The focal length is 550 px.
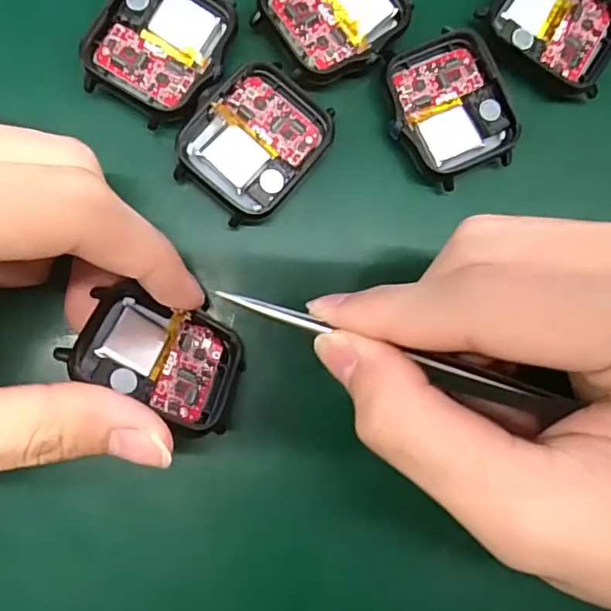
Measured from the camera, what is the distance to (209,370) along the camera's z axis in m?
0.163

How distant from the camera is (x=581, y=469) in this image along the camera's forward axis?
0.118 metres

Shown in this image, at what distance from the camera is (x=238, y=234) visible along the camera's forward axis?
0.596 feet

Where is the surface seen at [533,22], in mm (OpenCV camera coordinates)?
(77, -96, 188)

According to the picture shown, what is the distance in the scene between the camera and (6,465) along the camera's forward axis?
0.416 feet

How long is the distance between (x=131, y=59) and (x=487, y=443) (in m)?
0.151

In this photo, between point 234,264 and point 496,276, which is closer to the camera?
point 496,276

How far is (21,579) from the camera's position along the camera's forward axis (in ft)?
0.538

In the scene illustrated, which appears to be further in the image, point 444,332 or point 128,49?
point 128,49

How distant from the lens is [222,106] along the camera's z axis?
0.565ft

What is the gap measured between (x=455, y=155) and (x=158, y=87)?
9.7 cm

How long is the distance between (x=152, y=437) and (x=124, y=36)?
12.3cm

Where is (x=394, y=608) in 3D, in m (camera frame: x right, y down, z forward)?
(0.029, 0.098, 0.178)

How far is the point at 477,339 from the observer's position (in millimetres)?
122

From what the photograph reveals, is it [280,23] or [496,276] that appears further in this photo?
[280,23]

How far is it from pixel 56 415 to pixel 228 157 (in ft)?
0.299

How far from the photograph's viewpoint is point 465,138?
183 millimetres

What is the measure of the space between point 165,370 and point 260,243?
5.3cm

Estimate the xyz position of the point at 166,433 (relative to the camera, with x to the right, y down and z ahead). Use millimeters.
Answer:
(-35, 33, 140)

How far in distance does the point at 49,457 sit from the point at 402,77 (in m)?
0.152

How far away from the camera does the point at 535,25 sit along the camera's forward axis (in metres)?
0.188
